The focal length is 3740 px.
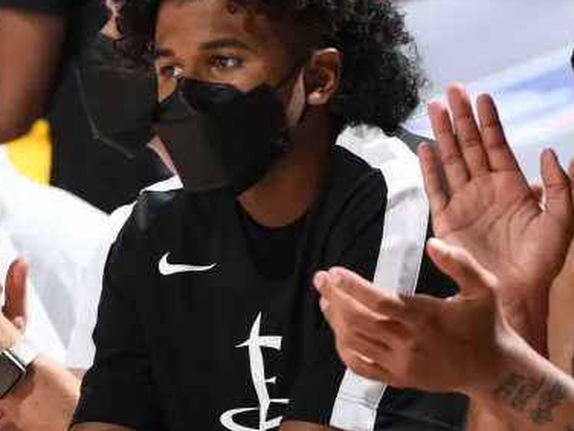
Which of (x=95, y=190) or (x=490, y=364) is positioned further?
(x=95, y=190)

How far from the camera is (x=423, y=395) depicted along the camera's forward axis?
4.48 m

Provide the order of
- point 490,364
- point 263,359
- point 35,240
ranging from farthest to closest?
point 35,240 > point 263,359 > point 490,364

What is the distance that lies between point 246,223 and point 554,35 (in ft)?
15.0

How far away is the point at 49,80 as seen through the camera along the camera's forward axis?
7362 millimetres

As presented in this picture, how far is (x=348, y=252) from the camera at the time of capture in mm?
4568

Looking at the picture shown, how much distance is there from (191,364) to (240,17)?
0.45 m

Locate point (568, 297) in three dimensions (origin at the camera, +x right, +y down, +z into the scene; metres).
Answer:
(0.36, 0.11, 4.84)

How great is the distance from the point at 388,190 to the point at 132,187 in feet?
9.09

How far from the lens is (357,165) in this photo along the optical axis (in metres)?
4.70

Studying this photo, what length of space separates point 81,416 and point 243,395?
0.32 m

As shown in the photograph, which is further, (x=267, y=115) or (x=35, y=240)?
(x=35, y=240)

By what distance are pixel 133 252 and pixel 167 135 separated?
0.29m

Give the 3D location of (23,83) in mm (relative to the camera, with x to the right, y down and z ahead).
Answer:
(-518, -260, 7346)

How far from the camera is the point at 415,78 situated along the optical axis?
199 inches

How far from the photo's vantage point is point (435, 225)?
441 cm

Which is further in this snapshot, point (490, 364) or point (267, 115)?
point (267, 115)

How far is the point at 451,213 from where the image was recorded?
441 centimetres

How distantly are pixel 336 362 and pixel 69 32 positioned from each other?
9.87 feet

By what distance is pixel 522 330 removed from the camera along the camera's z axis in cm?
424

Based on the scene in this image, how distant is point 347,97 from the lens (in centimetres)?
487

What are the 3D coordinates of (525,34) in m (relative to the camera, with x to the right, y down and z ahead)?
(0.62, -0.47, 9.73)

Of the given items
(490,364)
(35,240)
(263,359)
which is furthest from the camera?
(35,240)
